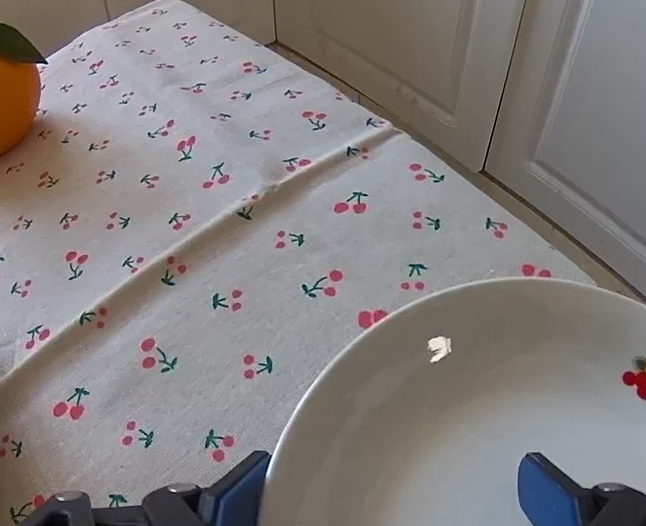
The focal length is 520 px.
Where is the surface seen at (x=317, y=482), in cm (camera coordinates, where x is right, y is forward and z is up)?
(-0.3, 13.7, -6.1)

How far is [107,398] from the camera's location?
0.187 metres

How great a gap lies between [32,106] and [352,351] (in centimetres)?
27.7

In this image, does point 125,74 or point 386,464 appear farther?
point 125,74

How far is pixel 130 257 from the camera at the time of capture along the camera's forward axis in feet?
0.755

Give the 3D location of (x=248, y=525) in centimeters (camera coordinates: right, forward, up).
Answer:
(-2.0, 11.4, -6.3)

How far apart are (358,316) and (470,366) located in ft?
0.179

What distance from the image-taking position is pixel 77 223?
248mm

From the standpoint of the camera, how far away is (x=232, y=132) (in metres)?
0.276

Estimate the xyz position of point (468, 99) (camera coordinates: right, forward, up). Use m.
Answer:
(0.229, 0.806, 0.277)

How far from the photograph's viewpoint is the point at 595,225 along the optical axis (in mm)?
720

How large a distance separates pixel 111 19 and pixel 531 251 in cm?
97.4

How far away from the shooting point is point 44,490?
164mm

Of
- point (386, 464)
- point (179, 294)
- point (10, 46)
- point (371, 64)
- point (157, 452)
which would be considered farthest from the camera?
point (371, 64)

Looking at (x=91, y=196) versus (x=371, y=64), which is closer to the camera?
(x=91, y=196)

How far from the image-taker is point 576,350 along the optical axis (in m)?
0.169

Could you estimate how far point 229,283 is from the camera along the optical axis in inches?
8.59

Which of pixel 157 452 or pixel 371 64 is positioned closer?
pixel 157 452

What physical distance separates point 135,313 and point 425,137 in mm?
826

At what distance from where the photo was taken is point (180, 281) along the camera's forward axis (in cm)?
22.0

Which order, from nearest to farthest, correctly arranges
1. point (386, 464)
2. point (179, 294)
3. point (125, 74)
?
point (386, 464) < point (179, 294) < point (125, 74)

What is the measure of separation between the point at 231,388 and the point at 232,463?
29 mm

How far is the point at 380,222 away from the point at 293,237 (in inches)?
1.55
